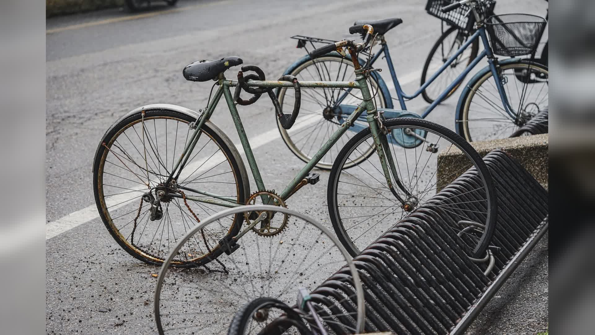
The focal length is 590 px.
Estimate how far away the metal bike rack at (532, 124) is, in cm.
477.0
